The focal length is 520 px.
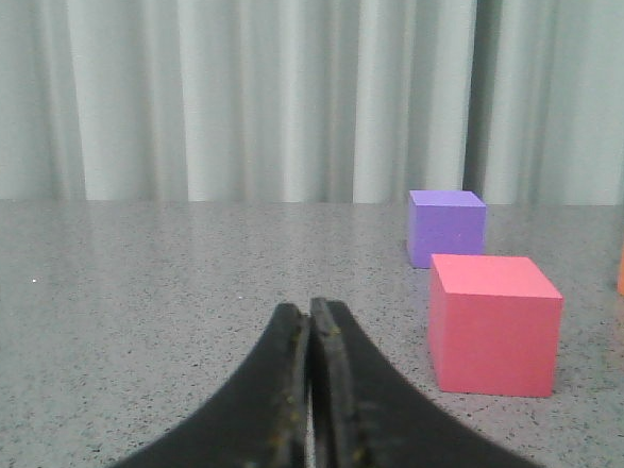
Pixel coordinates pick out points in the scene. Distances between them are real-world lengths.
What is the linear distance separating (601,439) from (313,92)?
1.778ft

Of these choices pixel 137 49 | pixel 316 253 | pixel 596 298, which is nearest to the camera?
pixel 596 298

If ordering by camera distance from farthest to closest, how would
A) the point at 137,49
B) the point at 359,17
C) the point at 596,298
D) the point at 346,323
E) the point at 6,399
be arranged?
the point at 137,49
the point at 359,17
the point at 596,298
the point at 6,399
the point at 346,323

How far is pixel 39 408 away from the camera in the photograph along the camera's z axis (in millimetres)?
287

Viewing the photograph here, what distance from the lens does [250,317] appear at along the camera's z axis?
388 mm

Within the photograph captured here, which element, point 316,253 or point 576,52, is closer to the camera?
point 316,253

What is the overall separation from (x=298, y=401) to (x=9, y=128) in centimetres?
78.2

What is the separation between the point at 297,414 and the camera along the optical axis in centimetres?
7.8

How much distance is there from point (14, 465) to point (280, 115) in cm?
54.3

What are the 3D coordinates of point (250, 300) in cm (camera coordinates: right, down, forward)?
(-4.9, 5.3, 41.7)

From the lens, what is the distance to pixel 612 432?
26.8cm

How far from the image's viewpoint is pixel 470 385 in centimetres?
29.8

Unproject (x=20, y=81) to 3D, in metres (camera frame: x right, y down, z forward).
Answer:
(-0.398, -0.209, 0.710)

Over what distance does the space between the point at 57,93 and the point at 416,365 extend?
639mm

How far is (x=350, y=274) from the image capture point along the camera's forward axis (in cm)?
46.8

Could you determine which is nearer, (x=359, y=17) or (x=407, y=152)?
(x=359, y=17)

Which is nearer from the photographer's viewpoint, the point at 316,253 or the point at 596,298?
the point at 596,298

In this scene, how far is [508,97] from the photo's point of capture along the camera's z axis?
675mm

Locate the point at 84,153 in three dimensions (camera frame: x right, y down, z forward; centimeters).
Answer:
(-31.5, -11.1, 72.1)

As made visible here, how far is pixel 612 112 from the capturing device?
0.674 m

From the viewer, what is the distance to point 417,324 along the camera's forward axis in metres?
0.377

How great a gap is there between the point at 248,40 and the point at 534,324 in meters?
0.559

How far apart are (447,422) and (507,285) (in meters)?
0.237
